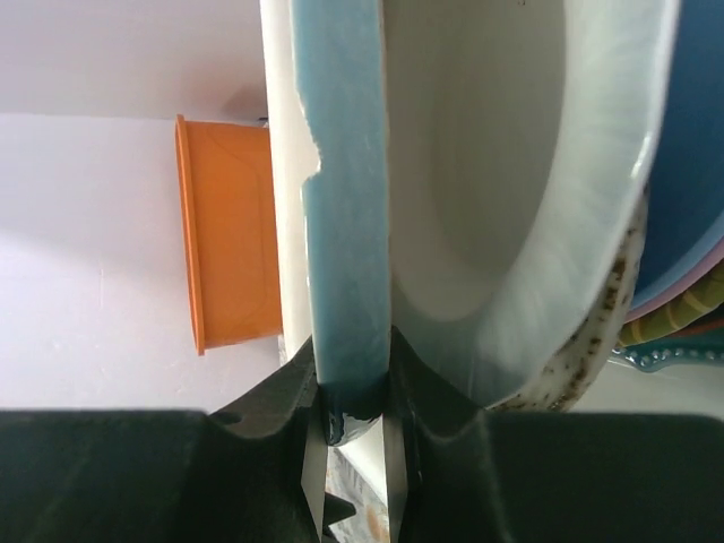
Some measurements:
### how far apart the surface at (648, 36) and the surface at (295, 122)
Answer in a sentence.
The distance of the surface at (648, 36) from the surface at (295, 122) is about 20.5 centimeters.

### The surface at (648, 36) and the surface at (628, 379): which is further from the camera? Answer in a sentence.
Of the surface at (648, 36) and the surface at (628, 379), the one farther from the camera is the surface at (628, 379).

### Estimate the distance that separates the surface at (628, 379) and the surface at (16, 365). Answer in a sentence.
Measured in 3D, the distance from the surface at (628, 379) to the surface at (16, 365) is 98.4 centimeters.

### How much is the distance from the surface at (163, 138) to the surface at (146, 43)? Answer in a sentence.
The distance separating the surface at (163, 138) and the surface at (146, 43) is roughly 34.3 centimeters.

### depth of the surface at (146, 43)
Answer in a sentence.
Judging by eye, the surface at (146, 43) is 56.3 centimeters from the camera.

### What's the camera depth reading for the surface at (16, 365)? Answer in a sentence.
The surface at (16, 365) appears at a camera distance of 81.4 centimeters.

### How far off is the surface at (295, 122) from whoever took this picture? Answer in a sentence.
The distance from the camera to the surface at (295, 122) is 26.4 centimeters.

